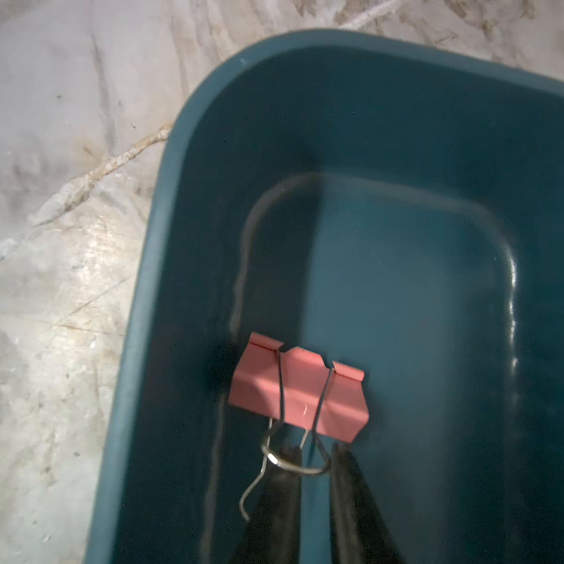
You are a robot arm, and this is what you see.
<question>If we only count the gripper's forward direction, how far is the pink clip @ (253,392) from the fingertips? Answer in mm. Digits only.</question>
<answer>27</answer>
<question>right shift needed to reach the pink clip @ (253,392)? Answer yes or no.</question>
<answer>No.</answer>
